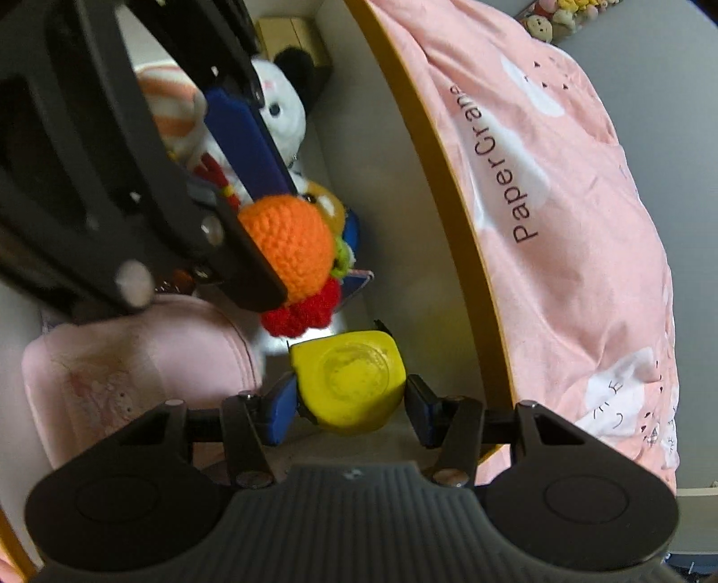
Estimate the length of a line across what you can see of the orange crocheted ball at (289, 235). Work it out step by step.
True span ≈ 3.9 cm
Opposite edges: (268, 196), (320, 290)
Span in the image = sqrt((320 - 268)^2 + (290 - 196)^2) = 107 px
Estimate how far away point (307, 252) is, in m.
0.11
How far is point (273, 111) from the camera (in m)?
0.15
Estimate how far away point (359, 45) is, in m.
0.15
